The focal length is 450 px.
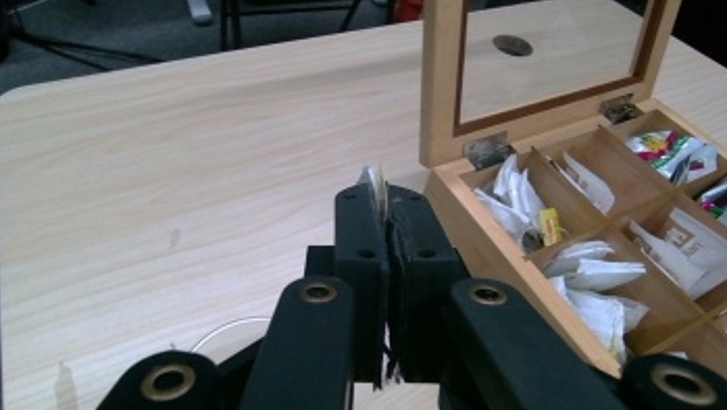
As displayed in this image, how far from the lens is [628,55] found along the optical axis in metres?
0.365

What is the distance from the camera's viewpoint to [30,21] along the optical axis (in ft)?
5.029

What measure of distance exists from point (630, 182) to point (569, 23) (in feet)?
0.403

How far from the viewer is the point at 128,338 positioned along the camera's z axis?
271mm

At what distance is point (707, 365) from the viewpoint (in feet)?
0.844

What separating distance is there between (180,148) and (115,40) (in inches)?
56.99

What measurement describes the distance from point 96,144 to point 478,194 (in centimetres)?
31.0

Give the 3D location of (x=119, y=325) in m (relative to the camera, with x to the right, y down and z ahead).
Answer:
(-0.153, 0.076, 0.275)

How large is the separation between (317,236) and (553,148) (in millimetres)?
184

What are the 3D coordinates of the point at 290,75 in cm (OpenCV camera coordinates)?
(-7.6, -13.4, 46.3)

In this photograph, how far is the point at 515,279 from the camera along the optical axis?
0.257 meters

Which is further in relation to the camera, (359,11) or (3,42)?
(359,11)

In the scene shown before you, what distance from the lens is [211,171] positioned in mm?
367

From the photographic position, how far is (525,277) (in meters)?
0.252

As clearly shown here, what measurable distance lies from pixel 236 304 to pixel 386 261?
0.776 ft

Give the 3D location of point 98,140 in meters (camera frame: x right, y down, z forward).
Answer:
(-0.226, -0.055, 0.372)

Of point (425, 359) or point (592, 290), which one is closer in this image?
point (425, 359)

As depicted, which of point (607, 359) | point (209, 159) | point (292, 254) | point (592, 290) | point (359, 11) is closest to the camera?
point (607, 359)

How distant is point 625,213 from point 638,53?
0.504 feet

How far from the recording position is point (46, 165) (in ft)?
1.138

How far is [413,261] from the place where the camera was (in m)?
0.081

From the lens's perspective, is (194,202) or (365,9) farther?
(365,9)

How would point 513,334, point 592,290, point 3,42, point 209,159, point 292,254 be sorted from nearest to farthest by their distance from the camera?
1. point 513,334
2. point 592,290
3. point 292,254
4. point 209,159
5. point 3,42
